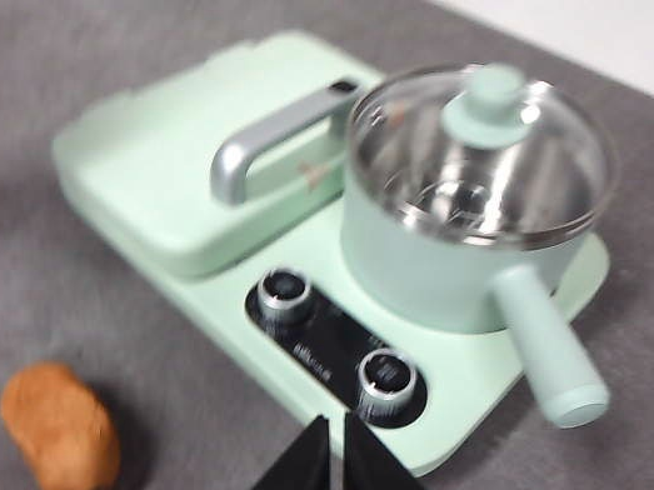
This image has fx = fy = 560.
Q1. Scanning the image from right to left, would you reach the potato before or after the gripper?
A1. after

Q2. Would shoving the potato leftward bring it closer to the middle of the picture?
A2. no

